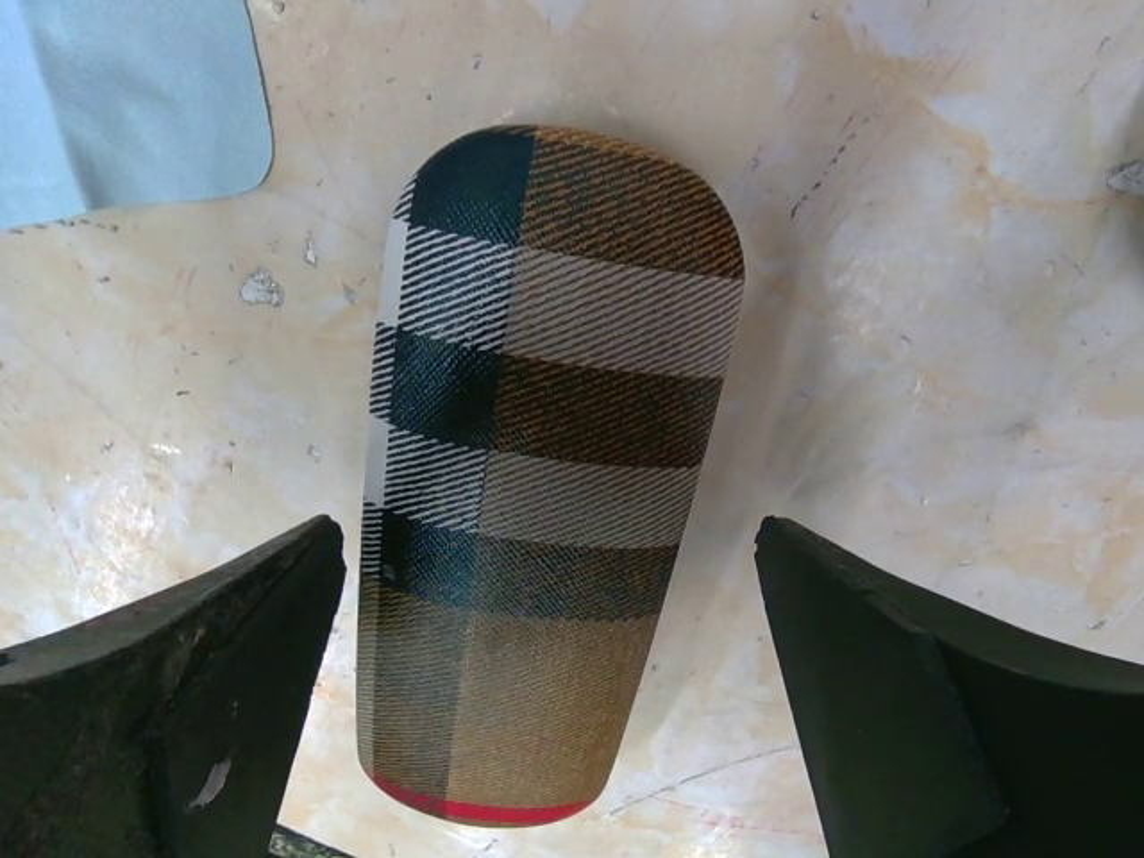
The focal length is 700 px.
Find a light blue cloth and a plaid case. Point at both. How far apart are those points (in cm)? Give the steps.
Light blue cloth: at (133, 99), depth ≈ 13.5 cm
Plaid case: at (562, 277), depth ≈ 10.6 cm
Gap in the image plane ≈ 9.4 cm
Depth gap = 13.5 - 10.6 = 2.9 cm
Distance = √(gap in the image plane² + depth gap²) = √(9.4² + 2.9²) = 9.8 cm
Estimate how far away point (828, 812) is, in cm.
11.3
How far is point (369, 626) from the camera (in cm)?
13.7
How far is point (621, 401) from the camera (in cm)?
11.5
